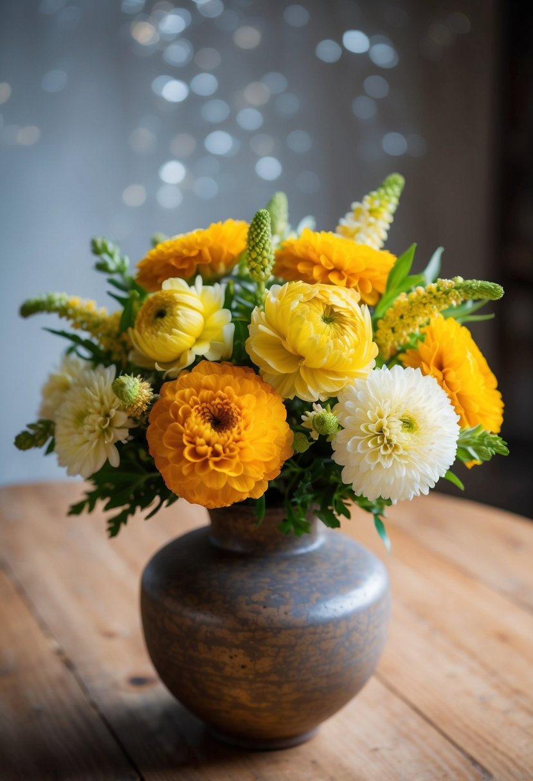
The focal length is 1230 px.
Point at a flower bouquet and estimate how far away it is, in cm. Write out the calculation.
Pixel: (269, 444)
Opposite edges: (238, 744), (285, 198)
Span in pixels = √((285 - 238)² + (744 - 198)²) = 548 px
Actual span ≈ 36.4 cm
Distance from the camera = focal length · actual span / span in pixels = 1230 · 36.4 / 548 = 81.7 cm
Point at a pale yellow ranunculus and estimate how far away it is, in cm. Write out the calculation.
Pixel: (312, 340)
Opposite edges: (247, 340), (376, 346)
Span in pixels = √((376 - 247)² + (346 - 340)²) = 129 px
Actual span ≈ 8.0 cm
Distance from the camera = focal length · actual span / span in pixels = 1230 · 8.0 / 129 = 76.3 cm
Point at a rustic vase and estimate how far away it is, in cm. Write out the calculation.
Pixel: (263, 625)
Opposite edges: (141, 608), (383, 641)
Span in pixels = √((383 - 141)² + (641 - 608)²) = 244 px
Actual span ≈ 16.5 cm
Distance from the camera = focal length · actual span / span in pixels = 1230 · 16.5 / 244 = 83.2 cm
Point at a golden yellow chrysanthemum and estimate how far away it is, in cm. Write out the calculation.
Pixel: (218, 434)
Opposite edges: (207, 361), (227, 505)
Span in pixels = √((227 - 207)² + (505 - 361)²) = 145 px
Actual span ≈ 8.9 cm
Distance from the camera = focal length · actual span / span in pixels = 1230 · 8.9 / 145 = 75.5 cm
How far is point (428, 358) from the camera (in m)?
0.805
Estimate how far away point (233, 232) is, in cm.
83.8
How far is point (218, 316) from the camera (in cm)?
79.0
